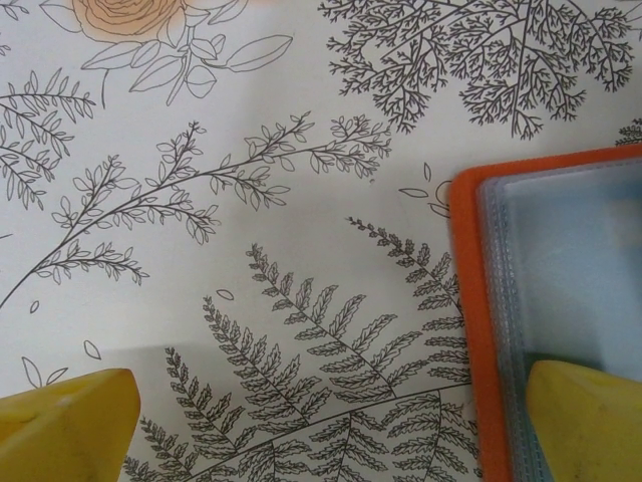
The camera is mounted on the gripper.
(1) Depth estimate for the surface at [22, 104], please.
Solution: 0.119m
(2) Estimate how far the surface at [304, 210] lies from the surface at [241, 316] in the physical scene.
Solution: 0.035m
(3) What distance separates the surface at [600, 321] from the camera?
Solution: 0.093m
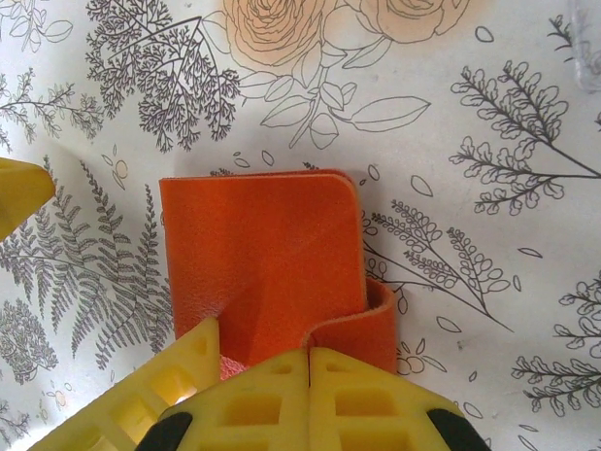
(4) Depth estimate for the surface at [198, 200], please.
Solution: 0.120m
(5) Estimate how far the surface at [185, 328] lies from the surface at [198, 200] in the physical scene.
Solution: 0.048m
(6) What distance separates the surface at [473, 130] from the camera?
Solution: 0.089m
